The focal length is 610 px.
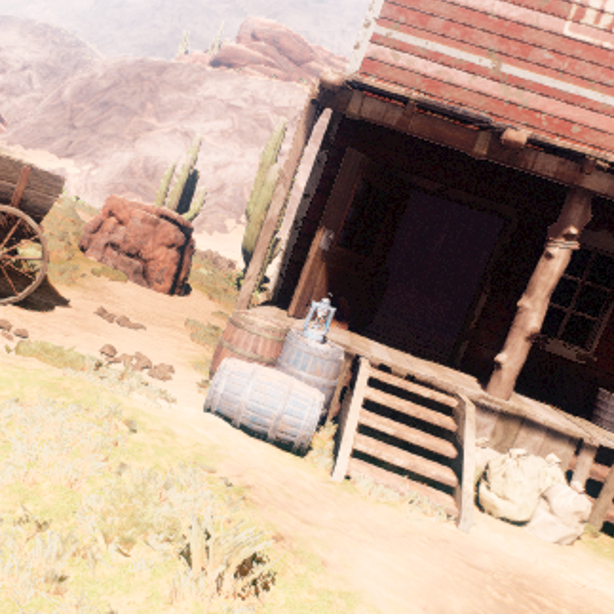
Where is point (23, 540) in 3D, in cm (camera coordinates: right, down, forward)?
(-155, 128, 314)

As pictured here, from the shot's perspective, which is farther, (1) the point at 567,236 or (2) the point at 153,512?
(1) the point at 567,236

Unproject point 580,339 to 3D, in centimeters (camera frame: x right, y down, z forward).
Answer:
(611, 75, 1453)

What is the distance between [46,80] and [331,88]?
6317 centimetres

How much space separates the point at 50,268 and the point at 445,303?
10810 millimetres

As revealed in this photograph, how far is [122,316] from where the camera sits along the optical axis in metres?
7.99

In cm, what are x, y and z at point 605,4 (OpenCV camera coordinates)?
(385, -395, 854)

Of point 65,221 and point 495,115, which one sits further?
point 65,221

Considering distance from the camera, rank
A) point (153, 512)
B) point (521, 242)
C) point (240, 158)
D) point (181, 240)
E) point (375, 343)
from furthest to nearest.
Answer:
point (240, 158), point (181, 240), point (521, 242), point (375, 343), point (153, 512)

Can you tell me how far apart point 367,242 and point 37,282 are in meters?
4.55

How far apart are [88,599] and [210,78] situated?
151 ft

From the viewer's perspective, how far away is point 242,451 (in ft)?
16.5

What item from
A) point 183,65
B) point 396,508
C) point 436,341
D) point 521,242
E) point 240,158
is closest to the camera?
point 396,508

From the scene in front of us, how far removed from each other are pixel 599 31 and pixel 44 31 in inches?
2703

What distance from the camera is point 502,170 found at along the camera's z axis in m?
8.74

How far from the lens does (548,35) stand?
8.60 metres

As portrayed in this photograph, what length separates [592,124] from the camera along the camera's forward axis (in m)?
8.64

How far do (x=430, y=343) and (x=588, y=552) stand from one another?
19.0ft

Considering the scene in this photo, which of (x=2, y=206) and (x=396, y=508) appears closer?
(x=396, y=508)

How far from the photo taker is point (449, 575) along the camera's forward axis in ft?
14.5

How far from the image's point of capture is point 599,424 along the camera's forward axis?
26.0 ft

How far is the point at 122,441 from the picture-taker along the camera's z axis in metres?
4.20

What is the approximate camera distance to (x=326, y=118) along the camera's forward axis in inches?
1599
